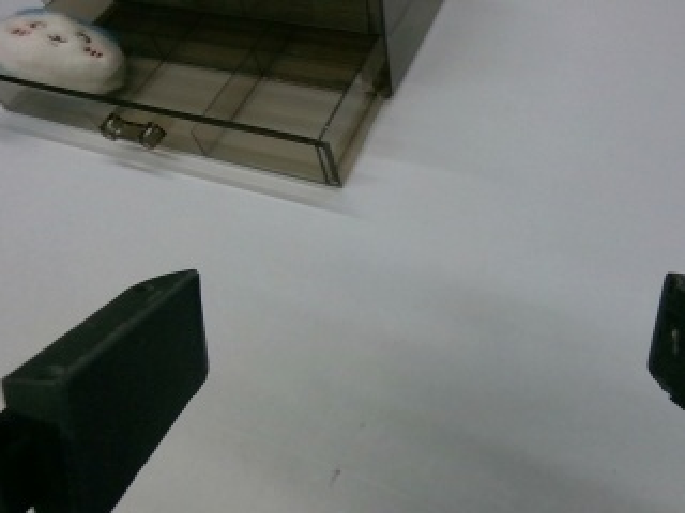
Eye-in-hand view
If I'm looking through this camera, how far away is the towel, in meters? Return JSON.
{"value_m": null}

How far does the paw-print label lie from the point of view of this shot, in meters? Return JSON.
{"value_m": null}

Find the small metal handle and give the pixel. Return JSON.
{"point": [131, 131]}

